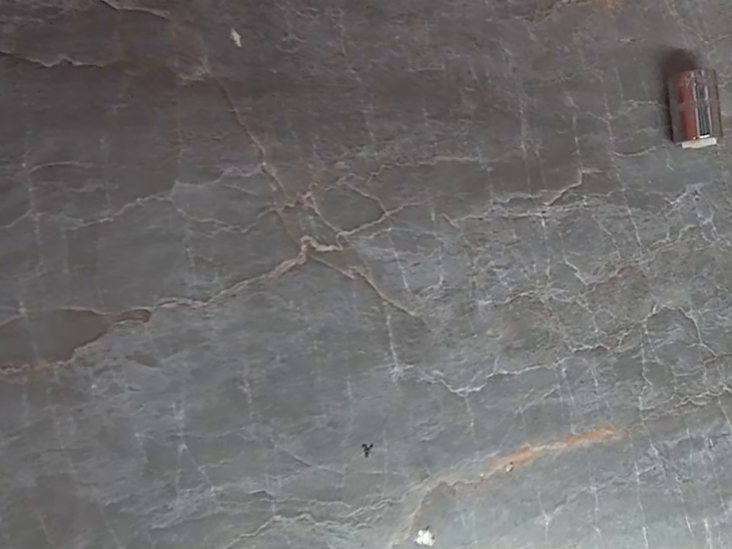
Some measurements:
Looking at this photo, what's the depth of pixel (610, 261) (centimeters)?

The depth is 25 centimeters.

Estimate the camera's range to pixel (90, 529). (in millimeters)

Depth: 265 millimeters.

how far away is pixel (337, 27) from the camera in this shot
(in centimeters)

26 centimeters from the camera.

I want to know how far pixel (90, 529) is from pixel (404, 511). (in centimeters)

~10 centimeters

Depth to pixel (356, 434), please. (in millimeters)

Maybe 260 millimeters.

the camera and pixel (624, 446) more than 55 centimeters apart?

no

